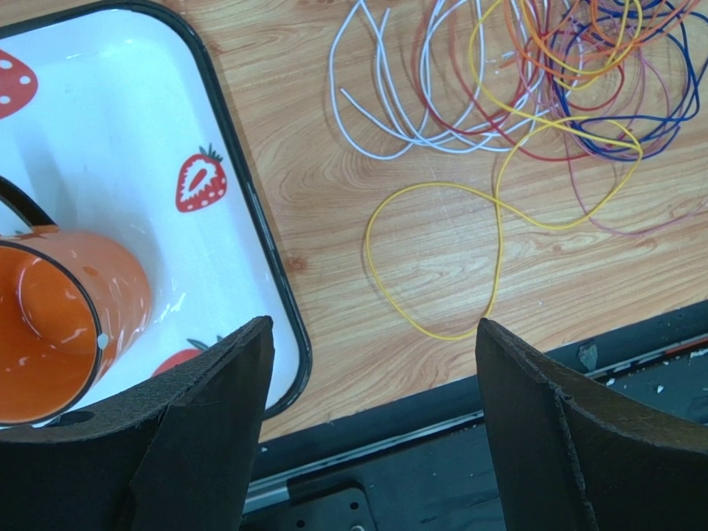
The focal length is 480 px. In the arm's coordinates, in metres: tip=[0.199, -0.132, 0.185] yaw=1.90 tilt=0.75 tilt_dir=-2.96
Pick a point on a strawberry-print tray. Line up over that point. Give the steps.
Strawberry-print tray: pixel (70, 102)
Going straight down, the gripper lands at: (340, 262)
Gap right in the picture ~ -0.161 m
Gap up in the picture ~ 0.098 m
Picture right, in the arm's axes = (cos(yaw), sin(yaw)) = (cos(1.90), sin(1.90)) = (-0.323, 0.946)
Picture up, in the arm's axes = (-sin(yaw), cos(yaw)) = (-0.946, -0.323)
Move = gap right * picture right + gap up * picture up = -0.161 * (-0.323, 0.946) + 0.098 * (-0.946, -0.323) = (-0.041, -0.184) m
New position = tip + move = (0.199, -0.132) + (-0.041, -0.184) = (0.158, -0.316) m
Length of the move = sqrt((-0.041)**2 + (-0.184)**2) = 0.189 m
Already lined up (within 0.02 m)? 0.189 >= 0.02, so no
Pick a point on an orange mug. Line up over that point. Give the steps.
Orange mug: pixel (24, 304)
Going straight down, the gripper lands at: (340, 262)
Gap right in the picture ~ -0.192 m
Gap up in the picture ~ -0.022 m
Picture right, in the arm's axes = (cos(yaw), sin(yaw)) = (cos(1.90), sin(1.90)) = (-0.323, 0.946)
Picture up, in the arm's axes = (-sin(yaw), cos(yaw)) = (-0.946, -0.323)
Move = gap right * picture right + gap up * picture up = -0.192 * (-0.323, 0.946) + (-0.022) * (-0.946, -0.323) = (0.083, -0.175) m
New position = tip + move = (0.199, -0.132) + (0.083, -0.175) = (0.282, -0.307) m
Length of the move = sqrt(0.083**2 + (-0.175)**2) = 0.194 m
Already lined up (within 0.02 m)? 0.194 >= 0.02, so no
